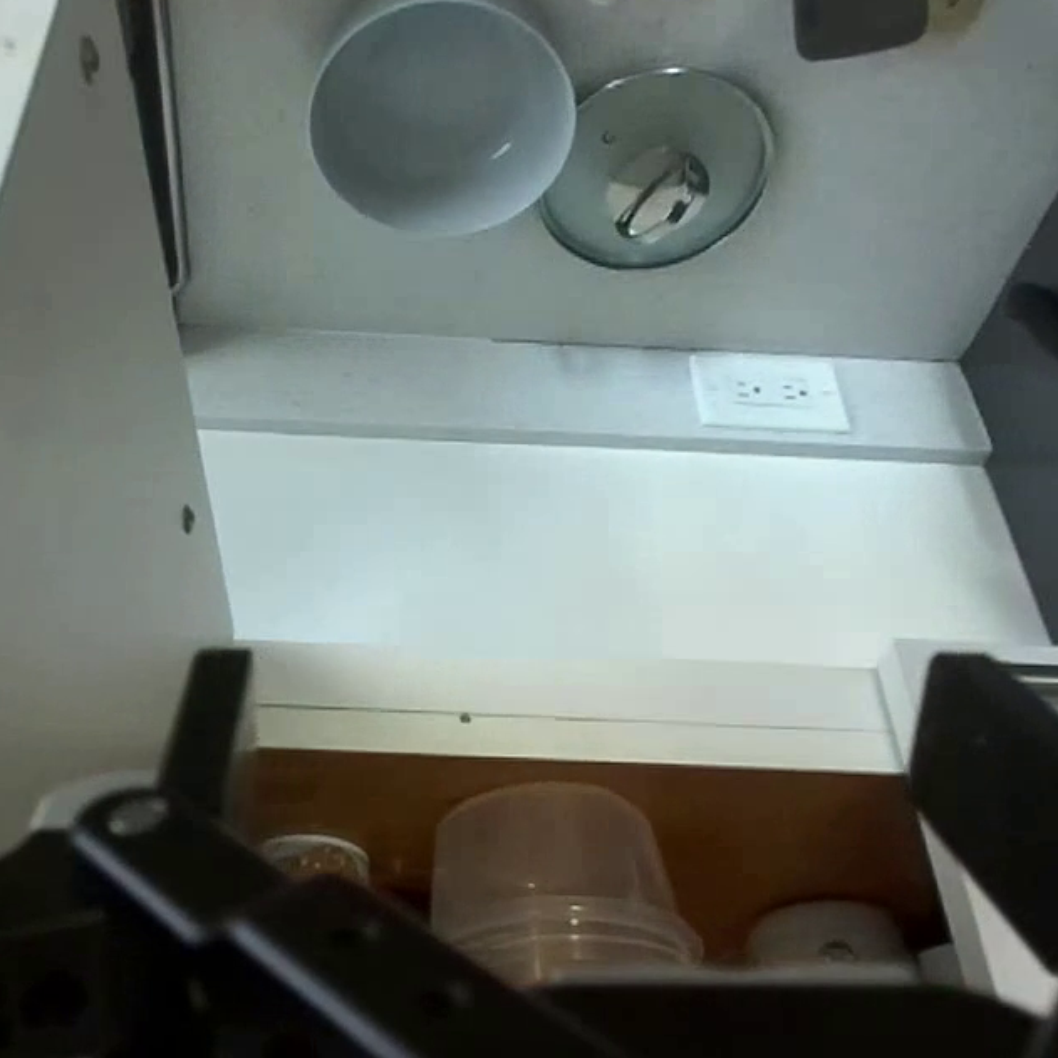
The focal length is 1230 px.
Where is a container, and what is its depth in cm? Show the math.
Pixel: (554, 866)
Endpoints: (432, 894), (664, 869)
Apparent size = sqrt((664 - 432)^2 + (894 - 869)^2) = 233 px
True size: about 9.5 cm
Distance from the camera = focal length * true size / apparent size = 1230 * 9.5 / 233 = 50.2 cm
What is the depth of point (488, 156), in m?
0.865
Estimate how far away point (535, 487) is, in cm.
98.4
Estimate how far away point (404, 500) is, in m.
0.968
